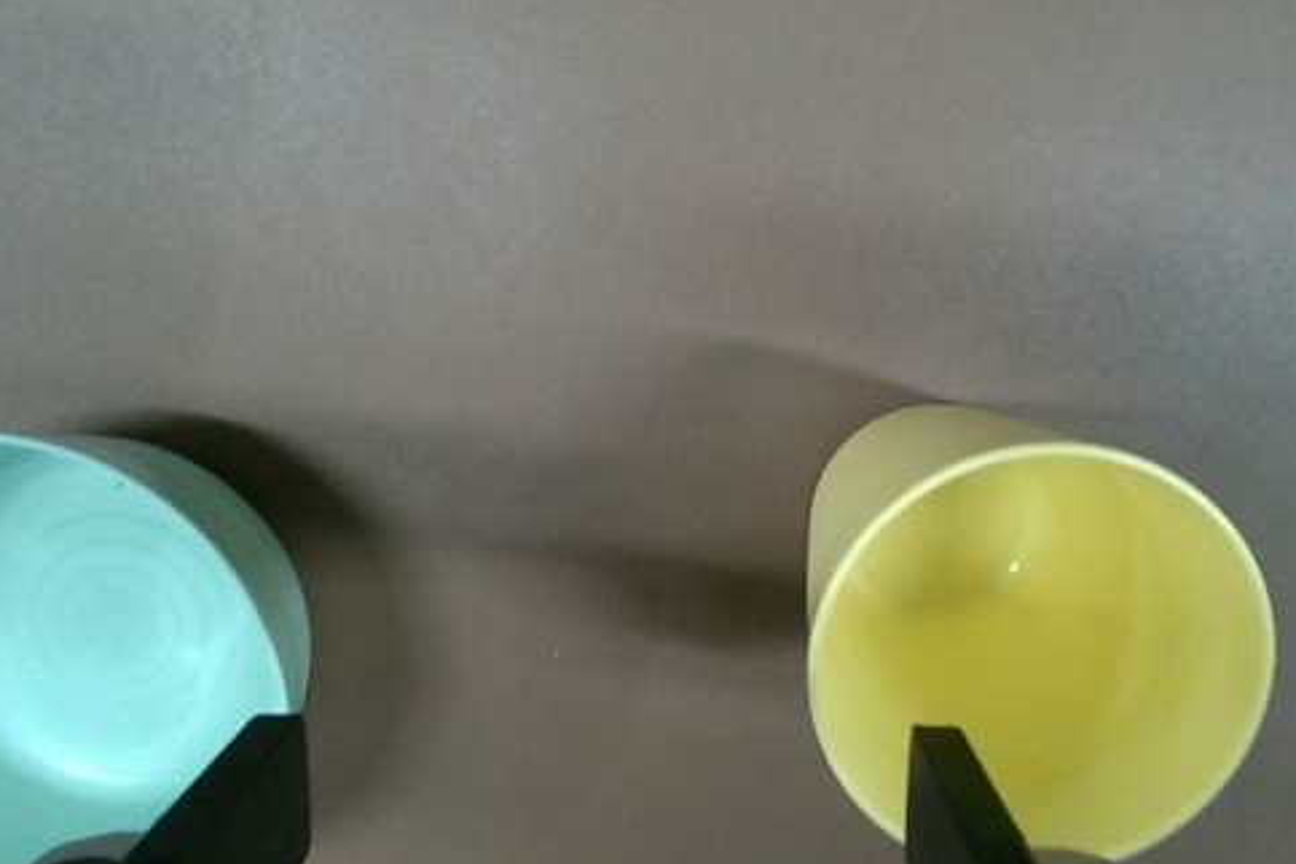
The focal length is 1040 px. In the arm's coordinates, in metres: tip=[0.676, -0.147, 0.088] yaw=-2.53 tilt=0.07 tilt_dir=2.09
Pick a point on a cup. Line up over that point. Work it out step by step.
Cup: at (1039, 631)
Spot straight below the gripper: (634, 587)
Gap right in the image ≈ 0.092 m
Gap up in the image ≈ -0.005 m
Image right, in the arm's axes = (cos(yaw), sin(yaw)) = (cos(-2.53), sin(-2.53)) = (-0.819, -0.574)
Image up, in the arm's axes = (-sin(yaw), cos(yaw)) = (0.574, -0.819)
Move = gap right * image right + gap up * image up = 0.092 * (-0.819, -0.574) + (-0.005) * (0.574, -0.819) = (-0.078, -0.049) m
Goal = tip + move = (0.676, -0.147) + (-0.078, -0.049) = (0.598, -0.196) m
Length of the move = sqrt((-0.078)^2 + (-0.049)^2) = 0.092 m
Lined up already (within 0.02 m)? 0.092 >= 0.02, so no
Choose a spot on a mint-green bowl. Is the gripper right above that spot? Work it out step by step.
Mint-green bowl: at (25, 648)
Spot straight below the gripper: (634, 587)
Gap right in the image ≈ -0.154 m
Gap up in the image ≈ -0.013 m
Image right, in the arm's axes = (cos(yaw), sin(yaw)) = (cos(-2.53), sin(-2.53)) = (-0.819, -0.574)
Image up, in the arm's axes = (-sin(yaw), cos(yaw)) = (0.574, -0.819)
Move = gap right * image right + gap up * image up = -0.154 * (-0.819, -0.574) + (-0.013) * (0.574, -0.819) = (0.119, 0.099) m
Goal = tip + move = (0.676, -0.147) + (0.119, 0.099) = (0.795, -0.048) m
Length of the move = sqrt(0.119^2 + 0.099^2) = 0.155 m
Lined up (within 0.02 m)? 0.155 >= 0.02, so no
